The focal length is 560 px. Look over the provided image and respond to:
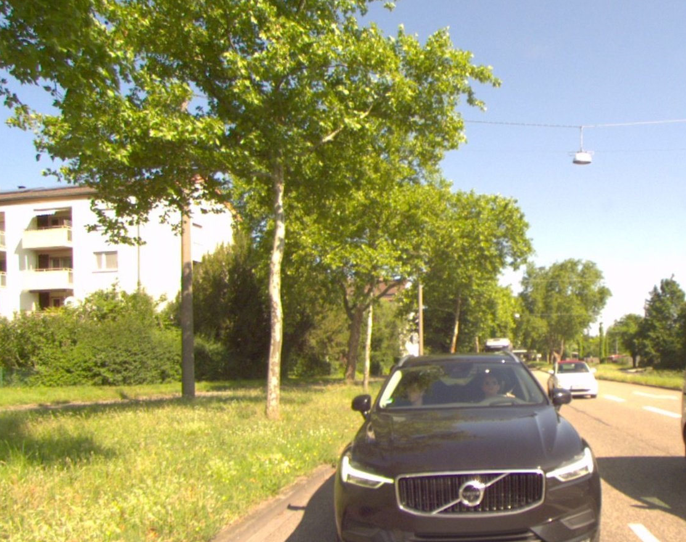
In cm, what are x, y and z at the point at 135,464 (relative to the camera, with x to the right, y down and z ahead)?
(-295, 290, 873)

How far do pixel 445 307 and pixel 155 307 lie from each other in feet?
74.4

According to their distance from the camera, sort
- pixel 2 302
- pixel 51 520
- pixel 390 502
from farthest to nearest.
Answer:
pixel 2 302, pixel 51 520, pixel 390 502

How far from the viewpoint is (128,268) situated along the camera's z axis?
40402 millimetres

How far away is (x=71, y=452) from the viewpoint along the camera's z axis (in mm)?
9966

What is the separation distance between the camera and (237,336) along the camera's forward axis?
3763 cm

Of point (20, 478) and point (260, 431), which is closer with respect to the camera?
point (20, 478)

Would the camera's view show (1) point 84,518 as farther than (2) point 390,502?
Yes

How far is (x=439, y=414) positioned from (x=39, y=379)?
83.4 feet

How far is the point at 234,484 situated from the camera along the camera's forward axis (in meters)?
7.26

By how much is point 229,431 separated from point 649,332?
71351 millimetres

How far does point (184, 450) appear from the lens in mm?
9974

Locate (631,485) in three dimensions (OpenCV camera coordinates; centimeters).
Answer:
(364, 266, 621)

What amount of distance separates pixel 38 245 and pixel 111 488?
129 feet

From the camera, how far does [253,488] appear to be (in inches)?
268

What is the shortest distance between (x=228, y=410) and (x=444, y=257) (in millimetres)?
14380

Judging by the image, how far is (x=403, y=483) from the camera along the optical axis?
3337mm

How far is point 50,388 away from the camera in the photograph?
2747cm

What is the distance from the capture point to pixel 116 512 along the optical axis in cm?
590

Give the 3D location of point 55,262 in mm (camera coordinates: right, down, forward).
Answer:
(-19202, -82, 45039)

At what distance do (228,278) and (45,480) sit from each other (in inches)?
1344

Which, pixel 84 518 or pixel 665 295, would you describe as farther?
pixel 665 295

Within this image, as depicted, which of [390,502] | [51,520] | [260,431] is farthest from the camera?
[260,431]
